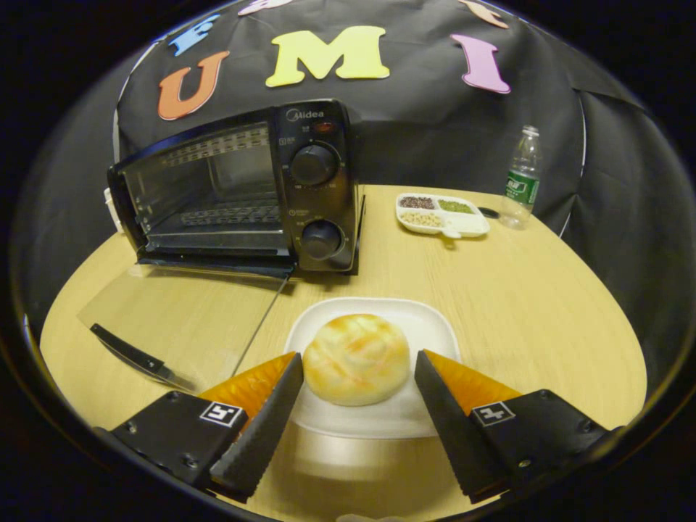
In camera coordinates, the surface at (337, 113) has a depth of 14.9 cm.
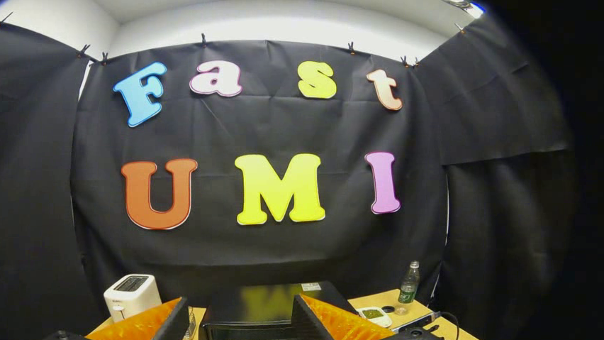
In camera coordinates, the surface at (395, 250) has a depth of 90.5 cm.
